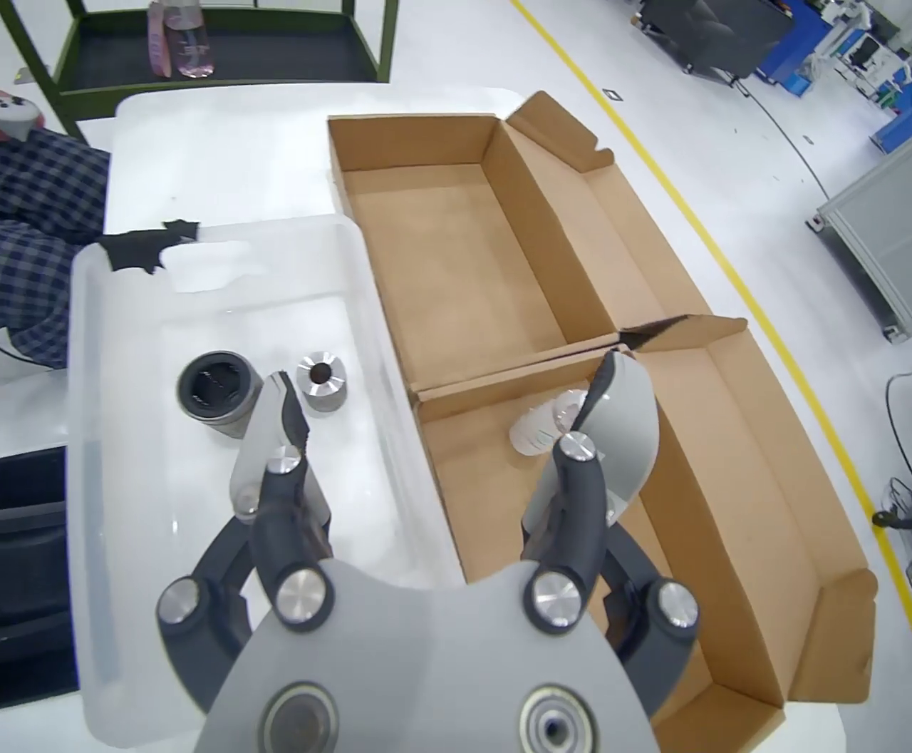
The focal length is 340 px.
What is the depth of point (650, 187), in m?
1.69
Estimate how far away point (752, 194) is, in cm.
203.0
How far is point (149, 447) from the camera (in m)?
0.27
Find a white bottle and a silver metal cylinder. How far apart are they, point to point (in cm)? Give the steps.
White bottle: pixel (533, 435), depth ≈ 28.6 cm
Silver metal cylinder: pixel (219, 385), depth ≈ 26.7 cm
Difference in the image plane ≈ 25.6 cm
Depth difference = 28.6 - 26.7 = 1.9 cm
Straight-line distance = √(difference in the image plane² + depth difference²) = √(25.6² + 1.9²) = 25.7 cm
